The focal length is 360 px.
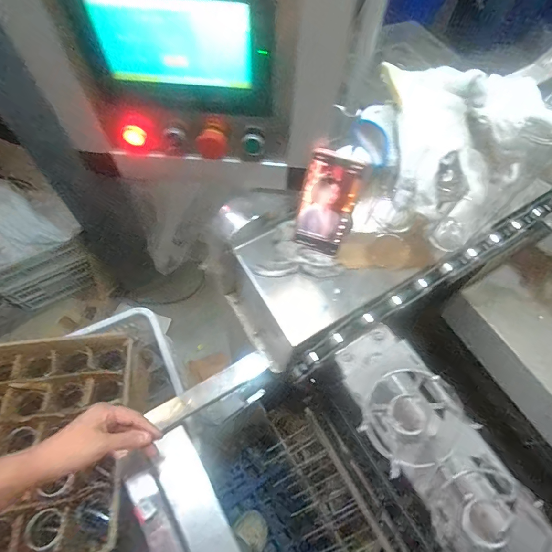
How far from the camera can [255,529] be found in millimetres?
1179

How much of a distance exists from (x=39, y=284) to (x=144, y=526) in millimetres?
1346

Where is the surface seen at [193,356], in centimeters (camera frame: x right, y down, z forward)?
(-36.1, 35.3, 158.8)

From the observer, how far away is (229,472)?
135.1 centimetres

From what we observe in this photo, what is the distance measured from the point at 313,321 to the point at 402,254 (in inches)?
7.37

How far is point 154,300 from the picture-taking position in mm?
1705

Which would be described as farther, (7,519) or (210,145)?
(7,519)

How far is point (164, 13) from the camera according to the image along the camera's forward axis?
353 millimetres

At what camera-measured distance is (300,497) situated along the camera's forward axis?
1.33 metres

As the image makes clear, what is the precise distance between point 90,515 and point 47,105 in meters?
1.12

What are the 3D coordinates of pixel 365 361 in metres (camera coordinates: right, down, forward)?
(0.118, 0.112, 0.480)

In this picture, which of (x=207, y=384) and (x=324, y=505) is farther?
(x=324, y=505)

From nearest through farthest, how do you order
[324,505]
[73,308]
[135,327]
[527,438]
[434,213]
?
1. [434,213]
2. [527,438]
3. [135,327]
4. [324,505]
5. [73,308]

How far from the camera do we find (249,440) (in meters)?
1.39

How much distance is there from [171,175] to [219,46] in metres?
1.09

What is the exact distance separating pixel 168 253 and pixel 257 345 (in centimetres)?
105.4

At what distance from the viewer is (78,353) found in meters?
0.78

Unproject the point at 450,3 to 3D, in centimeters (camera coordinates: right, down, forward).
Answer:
(106.7, -166.9, 222.7)

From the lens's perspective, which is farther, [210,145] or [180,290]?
[180,290]

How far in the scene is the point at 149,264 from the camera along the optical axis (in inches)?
65.09

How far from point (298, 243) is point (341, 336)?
157mm

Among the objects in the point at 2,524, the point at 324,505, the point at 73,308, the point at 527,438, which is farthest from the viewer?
the point at 73,308

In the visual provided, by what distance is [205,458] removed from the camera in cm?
135.3
